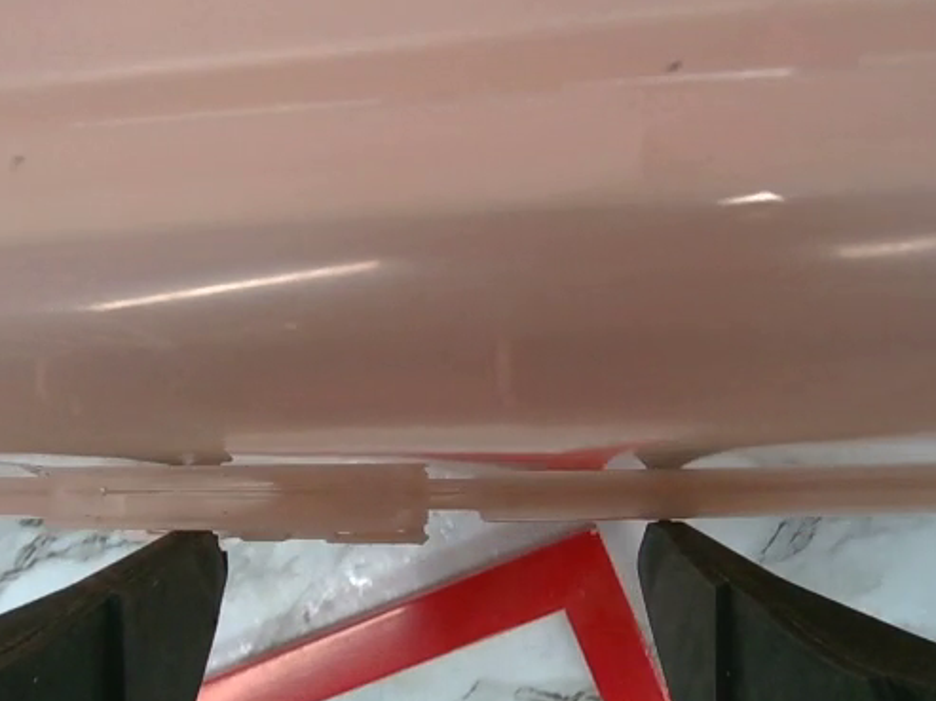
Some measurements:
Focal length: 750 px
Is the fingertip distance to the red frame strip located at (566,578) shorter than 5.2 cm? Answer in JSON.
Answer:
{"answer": false}
